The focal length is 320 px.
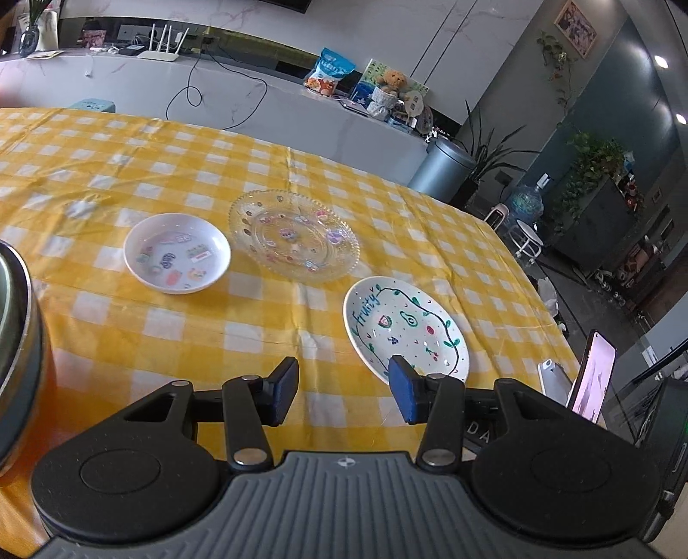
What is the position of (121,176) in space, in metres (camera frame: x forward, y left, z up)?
(0.287, 0.256, 0.127)

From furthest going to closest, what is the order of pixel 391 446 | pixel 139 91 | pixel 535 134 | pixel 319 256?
1. pixel 535 134
2. pixel 139 91
3. pixel 319 256
4. pixel 391 446

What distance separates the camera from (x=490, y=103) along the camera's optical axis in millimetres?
1661

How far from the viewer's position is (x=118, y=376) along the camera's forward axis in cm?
16.6

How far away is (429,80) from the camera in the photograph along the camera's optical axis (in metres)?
1.520

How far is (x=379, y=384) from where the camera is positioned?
262 mm

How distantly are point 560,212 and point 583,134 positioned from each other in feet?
2.408

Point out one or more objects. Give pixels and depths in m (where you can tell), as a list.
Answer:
- clear glass plate [294, 234]
- stand [554, 382]: 0.364 m
- small white sticker dish [177, 253]: 0.254 m

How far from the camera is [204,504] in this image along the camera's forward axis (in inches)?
1.71

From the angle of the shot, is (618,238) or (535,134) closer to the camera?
(535,134)

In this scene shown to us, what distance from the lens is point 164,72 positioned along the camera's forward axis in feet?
3.313

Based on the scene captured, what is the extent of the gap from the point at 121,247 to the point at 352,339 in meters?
0.220

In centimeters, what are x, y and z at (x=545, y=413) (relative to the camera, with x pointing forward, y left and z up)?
(7.4, -5.7, -3.6)

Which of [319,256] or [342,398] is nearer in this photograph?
[342,398]

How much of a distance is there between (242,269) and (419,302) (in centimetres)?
19.3

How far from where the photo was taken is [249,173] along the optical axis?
0.400m

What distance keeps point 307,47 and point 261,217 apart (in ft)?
4.894

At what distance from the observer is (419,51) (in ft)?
4.530
